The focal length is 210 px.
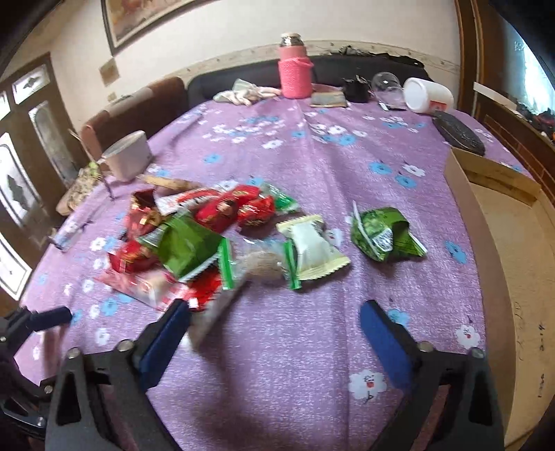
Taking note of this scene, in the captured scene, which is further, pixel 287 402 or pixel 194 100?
pixel 194 100

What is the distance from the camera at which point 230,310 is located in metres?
0.133

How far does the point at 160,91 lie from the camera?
1146 mm

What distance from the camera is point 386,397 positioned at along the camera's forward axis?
80 mm

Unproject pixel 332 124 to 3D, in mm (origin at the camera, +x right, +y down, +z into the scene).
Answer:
(91, -180, 288)

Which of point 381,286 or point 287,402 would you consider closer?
point 287,402

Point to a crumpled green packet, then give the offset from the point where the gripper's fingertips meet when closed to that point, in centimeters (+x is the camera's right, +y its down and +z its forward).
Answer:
(385,232), offset (6.6, -4.1, -1.4)

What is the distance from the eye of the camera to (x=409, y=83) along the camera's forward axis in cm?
30.4

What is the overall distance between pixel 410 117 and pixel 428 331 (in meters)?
0.420

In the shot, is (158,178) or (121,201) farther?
(121,201)

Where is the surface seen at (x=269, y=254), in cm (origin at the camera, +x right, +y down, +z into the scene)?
(-0.3, 1.0, 14.2)

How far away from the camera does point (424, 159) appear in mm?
211

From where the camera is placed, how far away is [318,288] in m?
0.133

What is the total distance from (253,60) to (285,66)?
1.261m

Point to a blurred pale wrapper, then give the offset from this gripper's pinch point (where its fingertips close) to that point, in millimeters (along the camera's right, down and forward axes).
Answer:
(215, 312), offset (-38, 9, -3)

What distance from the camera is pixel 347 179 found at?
19.3 cm

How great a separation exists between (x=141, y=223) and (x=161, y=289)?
69 millimetres

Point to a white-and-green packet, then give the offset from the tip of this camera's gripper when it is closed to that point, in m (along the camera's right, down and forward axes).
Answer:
(312, 250), offset (0.023, -0.030, 0.003)

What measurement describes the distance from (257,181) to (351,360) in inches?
7.45

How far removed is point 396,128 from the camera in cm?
27.8

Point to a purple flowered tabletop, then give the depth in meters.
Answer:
(312,146), 0.240 meters
